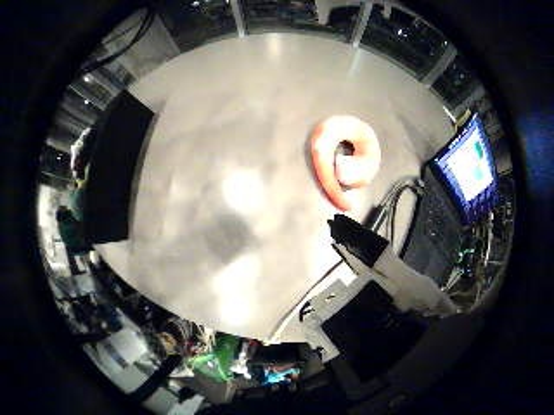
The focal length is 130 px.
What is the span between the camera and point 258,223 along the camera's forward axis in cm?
20.1

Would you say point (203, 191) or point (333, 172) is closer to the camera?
point (333, 172)

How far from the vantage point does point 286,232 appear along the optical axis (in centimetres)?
19.9

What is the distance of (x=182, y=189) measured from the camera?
21.2 cm

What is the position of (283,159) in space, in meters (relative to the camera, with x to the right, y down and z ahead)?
(0.013, -0.074, 0.209)

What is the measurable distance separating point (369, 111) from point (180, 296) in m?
0.569

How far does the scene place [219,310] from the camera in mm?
189

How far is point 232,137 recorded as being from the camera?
216 mm

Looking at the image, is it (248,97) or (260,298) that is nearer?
(260,298)

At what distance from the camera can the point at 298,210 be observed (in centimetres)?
20.1

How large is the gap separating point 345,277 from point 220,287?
21.5cm

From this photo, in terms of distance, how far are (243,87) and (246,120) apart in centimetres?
10.7

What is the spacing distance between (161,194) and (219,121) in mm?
188

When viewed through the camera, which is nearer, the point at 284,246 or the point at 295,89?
the point at 284,246

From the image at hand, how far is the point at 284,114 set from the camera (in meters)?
0.215

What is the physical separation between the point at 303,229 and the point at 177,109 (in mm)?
406

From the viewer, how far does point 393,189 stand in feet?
0.645

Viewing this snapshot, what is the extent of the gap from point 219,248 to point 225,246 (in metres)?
0.013

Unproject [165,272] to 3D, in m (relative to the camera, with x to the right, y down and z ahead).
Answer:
(-0.229, 0.142, 0.199)

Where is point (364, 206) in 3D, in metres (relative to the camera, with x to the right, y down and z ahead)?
(0.153, 0.004, 0.197)

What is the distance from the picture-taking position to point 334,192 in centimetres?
18.1
